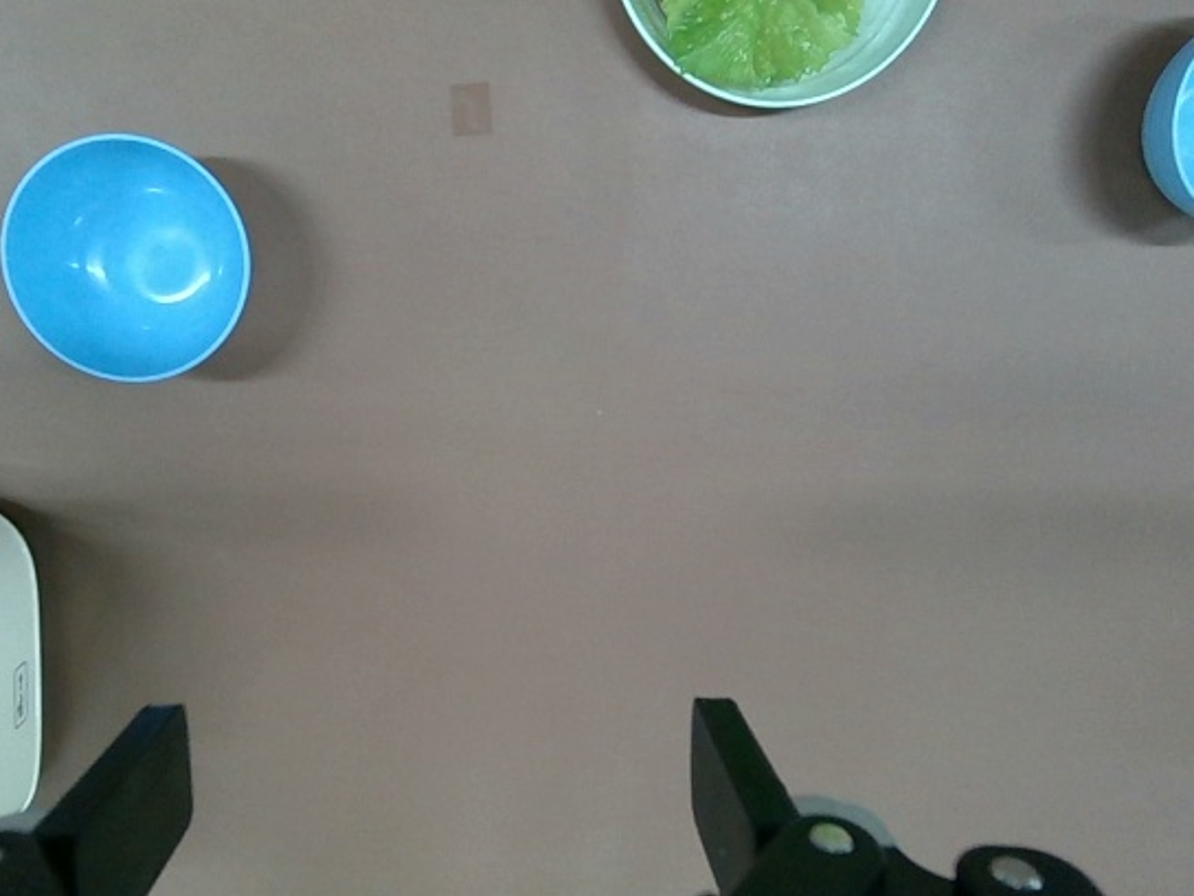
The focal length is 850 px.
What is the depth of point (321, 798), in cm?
58.2
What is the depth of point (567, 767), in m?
0.584
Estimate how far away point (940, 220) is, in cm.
52.4
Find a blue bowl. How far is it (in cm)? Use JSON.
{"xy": [124, 258], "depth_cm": 50.4}
